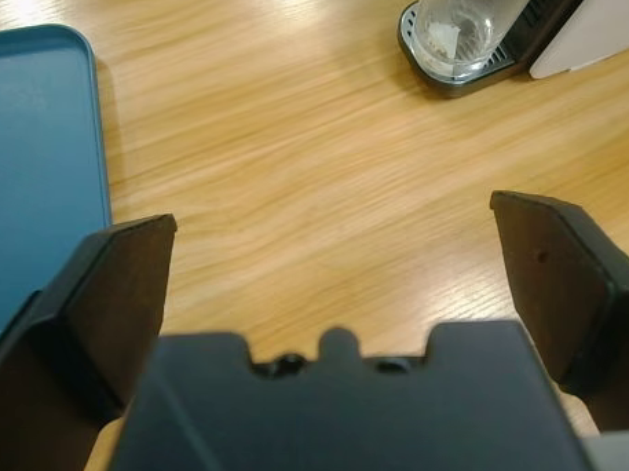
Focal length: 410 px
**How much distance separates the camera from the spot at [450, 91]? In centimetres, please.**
32.6 centimetres

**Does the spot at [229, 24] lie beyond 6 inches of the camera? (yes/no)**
Yes

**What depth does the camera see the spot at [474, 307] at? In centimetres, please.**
29.1 centimetres

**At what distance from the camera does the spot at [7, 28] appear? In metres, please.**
0.338 metres

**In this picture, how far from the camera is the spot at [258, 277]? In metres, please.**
0.290 metres

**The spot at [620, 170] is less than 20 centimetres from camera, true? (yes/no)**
No

